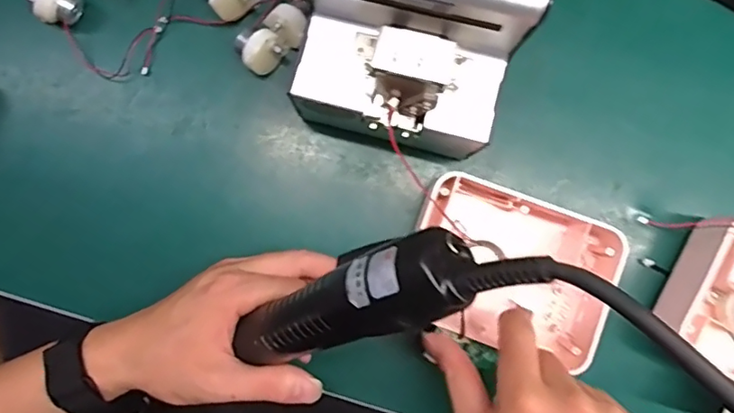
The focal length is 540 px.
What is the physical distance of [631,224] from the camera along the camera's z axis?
0.410 m

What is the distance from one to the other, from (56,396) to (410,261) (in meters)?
0.234

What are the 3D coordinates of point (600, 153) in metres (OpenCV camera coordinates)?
(0.171, -0.040, 0.412)

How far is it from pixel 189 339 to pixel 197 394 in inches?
1.23

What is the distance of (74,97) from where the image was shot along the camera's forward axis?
398 millimetres

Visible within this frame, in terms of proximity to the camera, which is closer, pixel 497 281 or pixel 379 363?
pixel 497 281

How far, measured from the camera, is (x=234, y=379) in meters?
0.321

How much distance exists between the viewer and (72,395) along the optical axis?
325 millimetres

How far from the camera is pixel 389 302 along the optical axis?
247mm

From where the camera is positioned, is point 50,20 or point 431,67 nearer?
point 431,67

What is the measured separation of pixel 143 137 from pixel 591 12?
357mm

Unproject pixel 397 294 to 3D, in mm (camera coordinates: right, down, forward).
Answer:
(12, 37, 243)

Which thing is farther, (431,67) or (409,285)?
(431,67)

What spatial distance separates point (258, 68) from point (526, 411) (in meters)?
0.277

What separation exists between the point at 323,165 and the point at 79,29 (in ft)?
0.729

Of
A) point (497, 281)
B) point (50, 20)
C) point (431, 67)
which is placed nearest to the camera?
point (497, 281)

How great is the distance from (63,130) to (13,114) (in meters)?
0.048

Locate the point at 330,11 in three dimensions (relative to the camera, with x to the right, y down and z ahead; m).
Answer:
(-0.023, -0.120, 0.324)

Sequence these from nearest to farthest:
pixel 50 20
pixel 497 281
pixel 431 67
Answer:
pixel 497 281
pixel 431 67
pixel 50 20

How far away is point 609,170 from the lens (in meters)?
0.411

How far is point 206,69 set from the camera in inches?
15.78

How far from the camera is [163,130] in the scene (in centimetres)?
40.4

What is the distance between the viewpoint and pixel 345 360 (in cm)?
39.5
